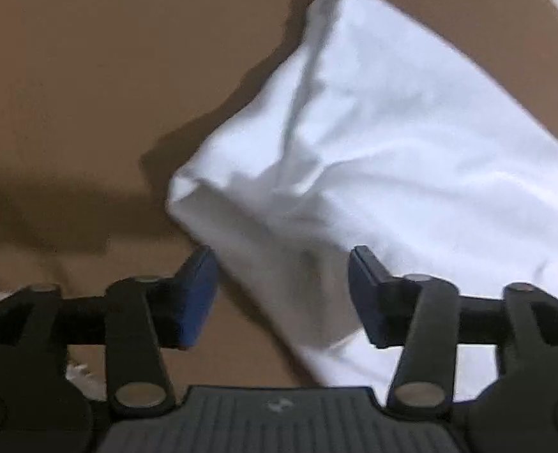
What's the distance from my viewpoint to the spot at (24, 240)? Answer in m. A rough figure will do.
0.19 m
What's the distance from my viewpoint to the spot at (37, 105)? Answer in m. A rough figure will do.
0.22 m
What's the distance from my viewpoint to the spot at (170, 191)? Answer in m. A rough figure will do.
0.23 m
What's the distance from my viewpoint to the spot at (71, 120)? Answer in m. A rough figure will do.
0.22 m
